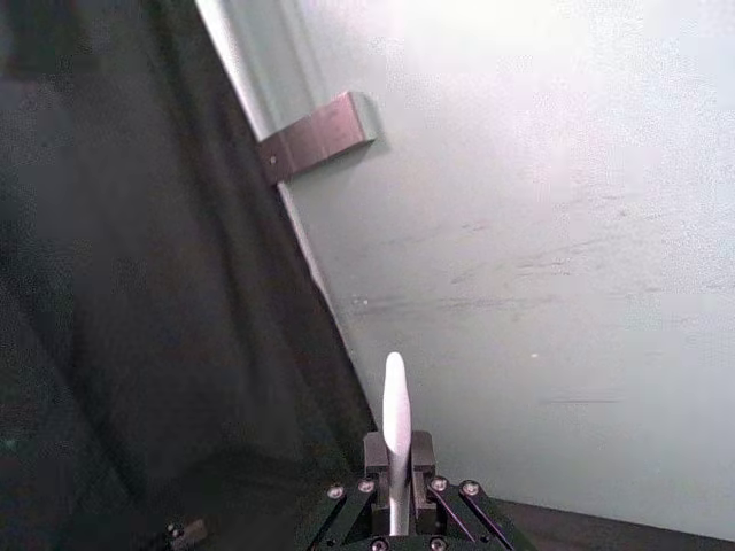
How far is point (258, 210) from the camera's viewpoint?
94.4cm

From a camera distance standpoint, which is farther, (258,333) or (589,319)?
(258,333)

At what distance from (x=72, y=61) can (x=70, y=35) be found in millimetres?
45

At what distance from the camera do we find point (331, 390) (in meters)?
1.006

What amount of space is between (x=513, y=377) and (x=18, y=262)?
0.863 meters

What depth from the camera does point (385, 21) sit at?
71.8cm

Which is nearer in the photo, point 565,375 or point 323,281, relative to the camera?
point 565,375

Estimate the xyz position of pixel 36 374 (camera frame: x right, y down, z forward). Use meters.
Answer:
(-0.547, 0.163, 0.741)

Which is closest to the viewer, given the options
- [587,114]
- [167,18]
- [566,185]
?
[587,114]

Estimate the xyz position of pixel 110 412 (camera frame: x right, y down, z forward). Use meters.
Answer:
(-0.466, 0.248, 0.816)

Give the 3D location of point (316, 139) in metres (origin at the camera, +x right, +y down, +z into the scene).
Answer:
(-0.093, -0.252, 0.831)

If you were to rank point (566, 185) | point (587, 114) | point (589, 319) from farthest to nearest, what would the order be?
point (589, 319) > point (566, 185) > point (587, 114)

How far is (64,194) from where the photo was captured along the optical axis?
774 millimetres

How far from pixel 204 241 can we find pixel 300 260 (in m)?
0.198

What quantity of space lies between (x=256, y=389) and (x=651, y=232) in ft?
2.562

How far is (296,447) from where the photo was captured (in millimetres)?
1006

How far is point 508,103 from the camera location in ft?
2.171

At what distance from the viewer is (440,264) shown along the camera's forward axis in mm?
822

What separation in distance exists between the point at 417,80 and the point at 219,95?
0.418 meters

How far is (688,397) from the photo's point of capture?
0.662 meters

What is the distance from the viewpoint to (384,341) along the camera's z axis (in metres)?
0.963

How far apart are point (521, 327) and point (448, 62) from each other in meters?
0.447
